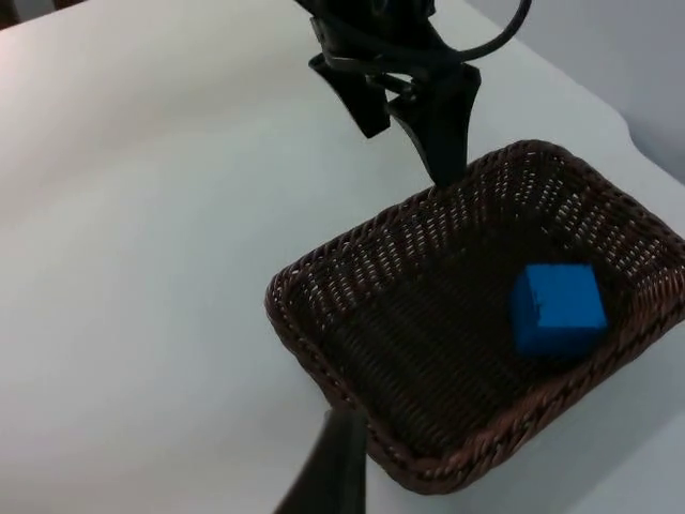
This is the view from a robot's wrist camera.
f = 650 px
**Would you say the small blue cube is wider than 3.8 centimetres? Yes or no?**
yes

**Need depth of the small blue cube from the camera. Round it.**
about 46 centimetres

